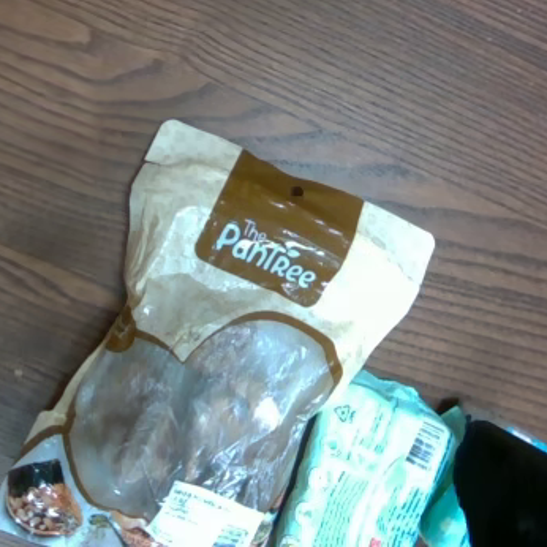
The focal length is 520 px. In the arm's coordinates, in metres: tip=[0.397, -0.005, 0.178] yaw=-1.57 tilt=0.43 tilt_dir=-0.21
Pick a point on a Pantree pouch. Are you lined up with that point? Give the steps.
Pantree pouch: at (272, 267)
Spot straight below the gripper: (167, 324)
Error right in the image ≈ 0.052 m
Error up in the image ≈ 0.026 m
Image right, in the arm's axes = (cos(yaw), sin(yaw)) = (cos(-1.57), sin(-1.57)) = (0.001, -1.000)
Image up, in the arm's axes = (-sin(yaw), cos(yaw)) = (1.000, 0.001)
Move = error right × image right + error up × image up = 0.052 × (0.001, -1.000) + 0.026 × (1.000, 0.001) = (0.026, -0.052) m
New position = tip + move = (0.397, -0.005) + (0.026, -0.052) = (0.423, -0.057) m
Distance to move = √(0.026² + (-0.052)²) = 0.058 m
Lined up (within 0.02 m)? 0.058 ≥ 0.02, so no
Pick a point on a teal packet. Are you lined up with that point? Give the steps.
Teal packet: at (378, 445)
Spot straight below the gripper: (167, 324)
Error right in the image ≈ 0.112 m
Error up in the image ≈ -0.068 m
Image right, in the arm's axes = (cos(yaw), sin(yaw)) = (cos(-1.57), sin(-1.57)) = (0.001, -1.000)
Image up, in the arm's axes = (-sin(yaw), cos(yaw)) = (1.000, 0.001)
Move = error right × image right + error up × image up = 0.112 × (0.001, -1.000) + (-0.068) × (1.000, 0.001) = (-0.068, -0.112) m
New position = tip + move = (0.397, -0.005) + (-0.068, -0.112) = (0.329, -0.117) m
Distance to move = √((-0.068)² + (-0.112)²) = 0.131 m
Lined up (within 0.02 m)? 0.131 ≥ 0.02, so no
